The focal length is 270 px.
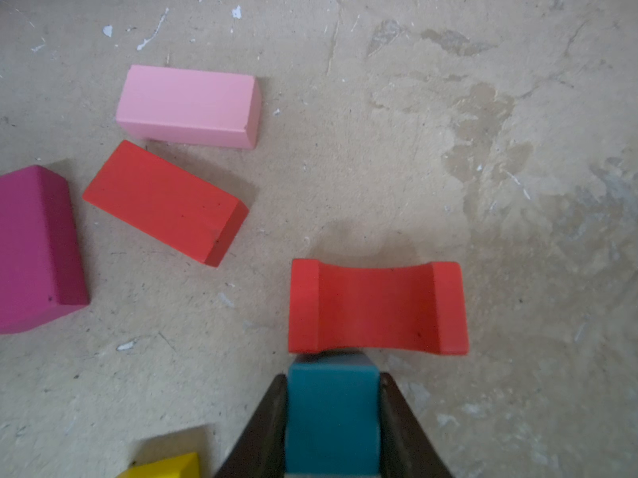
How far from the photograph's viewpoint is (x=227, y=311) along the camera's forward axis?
12.0cm

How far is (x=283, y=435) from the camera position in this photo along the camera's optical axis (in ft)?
0.28

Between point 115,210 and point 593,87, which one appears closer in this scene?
point 115,210

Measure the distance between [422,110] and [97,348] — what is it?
0.19m

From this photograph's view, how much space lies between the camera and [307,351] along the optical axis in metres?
0.09

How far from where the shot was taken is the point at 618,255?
12.3 centimetres

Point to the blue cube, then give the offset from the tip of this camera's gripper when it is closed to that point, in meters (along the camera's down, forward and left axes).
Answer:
[332, 418], offset (0.001, -0.012, -0.001)

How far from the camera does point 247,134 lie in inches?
4.92

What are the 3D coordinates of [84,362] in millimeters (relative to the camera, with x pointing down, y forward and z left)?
(48, 117, 98)

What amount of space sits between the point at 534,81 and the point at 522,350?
5.35 inches

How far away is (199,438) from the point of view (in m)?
0.11

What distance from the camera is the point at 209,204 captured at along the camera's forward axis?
0.12 metres

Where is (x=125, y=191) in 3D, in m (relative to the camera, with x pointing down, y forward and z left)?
(-0.019, 0.117, 0.081)

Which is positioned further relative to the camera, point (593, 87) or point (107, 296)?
point (593, 87)

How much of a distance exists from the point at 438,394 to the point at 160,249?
0.14 m

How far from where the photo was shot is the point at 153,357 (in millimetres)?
117

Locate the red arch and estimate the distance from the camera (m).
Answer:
(376, 305), 0.099 m

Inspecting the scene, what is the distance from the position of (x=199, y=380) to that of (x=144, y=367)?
24 mm
